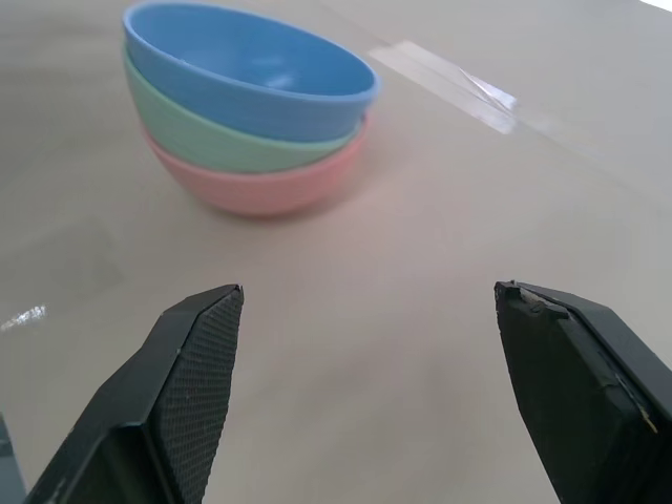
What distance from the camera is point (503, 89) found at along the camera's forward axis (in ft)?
1.330

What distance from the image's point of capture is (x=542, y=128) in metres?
0.367

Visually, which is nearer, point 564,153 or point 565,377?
point 565,377

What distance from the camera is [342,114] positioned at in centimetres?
21.1

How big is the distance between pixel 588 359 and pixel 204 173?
0.627ft

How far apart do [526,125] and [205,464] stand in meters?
0.387

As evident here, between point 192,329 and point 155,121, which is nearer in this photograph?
point 192,329

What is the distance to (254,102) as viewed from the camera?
7.24 inches

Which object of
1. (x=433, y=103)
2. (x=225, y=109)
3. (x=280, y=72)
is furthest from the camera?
(x=433, y=103)

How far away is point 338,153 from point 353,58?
7.7cm

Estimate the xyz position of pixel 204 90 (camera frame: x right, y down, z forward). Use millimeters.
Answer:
(-56, -71, 182)

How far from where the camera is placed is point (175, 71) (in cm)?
18.1

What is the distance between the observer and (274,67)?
273mm

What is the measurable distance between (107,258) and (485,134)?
0.305 metres

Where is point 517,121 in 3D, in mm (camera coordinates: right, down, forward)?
(168, -118, 371)

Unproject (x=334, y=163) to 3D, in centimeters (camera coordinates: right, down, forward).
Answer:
(0.2, -5.0, 23.3)

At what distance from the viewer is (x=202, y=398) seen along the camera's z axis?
0.235ft

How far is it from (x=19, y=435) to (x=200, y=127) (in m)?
0.154

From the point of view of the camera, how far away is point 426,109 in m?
0.371

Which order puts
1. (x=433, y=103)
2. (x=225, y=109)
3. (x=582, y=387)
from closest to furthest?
(x=582, y=387) → (x=225, y=109) → (x=433, y=103)

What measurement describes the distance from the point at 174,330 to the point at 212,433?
0.85 inches

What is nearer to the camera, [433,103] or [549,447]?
[549,447]

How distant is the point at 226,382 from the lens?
8.7 centimetres
